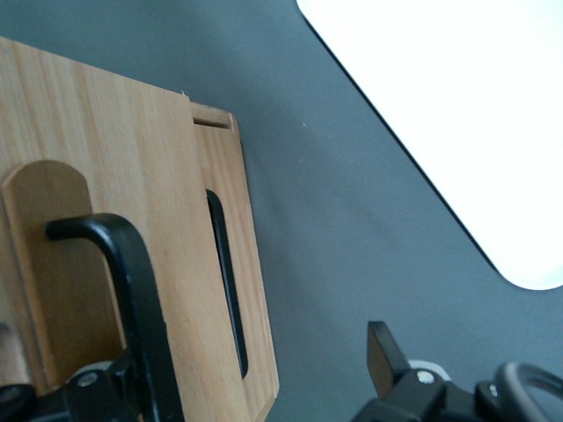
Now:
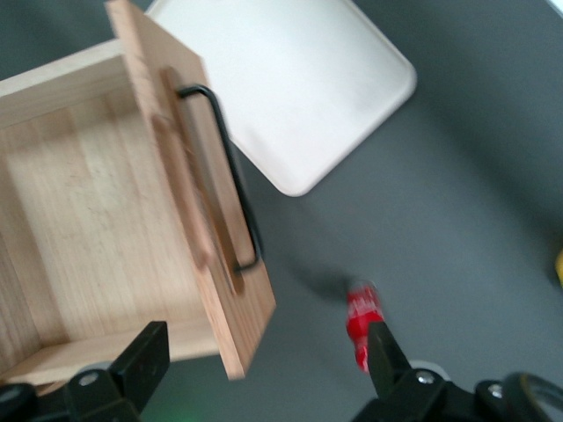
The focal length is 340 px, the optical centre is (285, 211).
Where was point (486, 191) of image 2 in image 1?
out of view
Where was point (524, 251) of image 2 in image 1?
out of view
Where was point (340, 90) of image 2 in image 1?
out of view
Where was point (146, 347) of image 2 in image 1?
on the gripper
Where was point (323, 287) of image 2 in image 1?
out of view
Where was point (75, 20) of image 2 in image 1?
out of view
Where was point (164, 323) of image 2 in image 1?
on the gripper
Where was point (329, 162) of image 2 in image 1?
out of view
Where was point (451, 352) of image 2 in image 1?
out of view
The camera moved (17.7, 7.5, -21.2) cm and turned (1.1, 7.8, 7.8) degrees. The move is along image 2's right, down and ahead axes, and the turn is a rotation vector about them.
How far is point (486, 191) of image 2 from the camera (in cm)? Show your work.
Match in image 1: out of view, so can't triangulate
Depth by eye ≈ 50.7 cm
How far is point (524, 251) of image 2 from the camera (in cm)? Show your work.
Match in image 1: out of view, so can't triangulate
Depth by eye ≈ 51.2 cm
